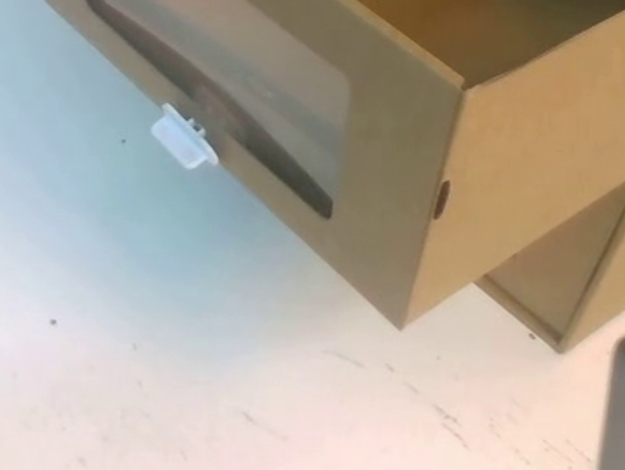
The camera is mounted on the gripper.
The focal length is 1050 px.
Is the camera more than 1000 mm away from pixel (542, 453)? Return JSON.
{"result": false}
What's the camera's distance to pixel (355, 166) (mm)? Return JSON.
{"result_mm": 399}
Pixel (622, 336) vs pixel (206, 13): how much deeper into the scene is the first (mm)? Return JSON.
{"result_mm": 185}
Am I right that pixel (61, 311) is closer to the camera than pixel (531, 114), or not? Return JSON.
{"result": false}
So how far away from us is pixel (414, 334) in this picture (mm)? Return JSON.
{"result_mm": 608}
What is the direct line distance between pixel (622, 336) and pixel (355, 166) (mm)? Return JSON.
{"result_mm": 301}
